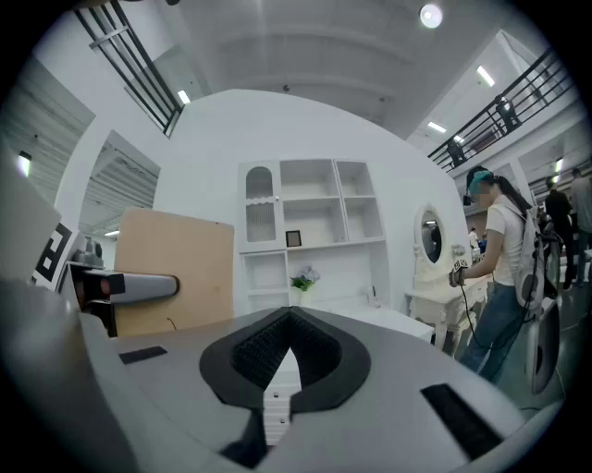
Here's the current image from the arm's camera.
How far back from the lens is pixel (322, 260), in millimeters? 1066 millimeters
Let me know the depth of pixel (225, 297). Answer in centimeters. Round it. 18 centimeters
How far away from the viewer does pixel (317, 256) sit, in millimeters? 1069 millimeters
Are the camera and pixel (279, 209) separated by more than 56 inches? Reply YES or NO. NO
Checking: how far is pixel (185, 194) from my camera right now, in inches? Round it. 44 inches
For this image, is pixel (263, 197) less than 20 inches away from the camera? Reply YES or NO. NO
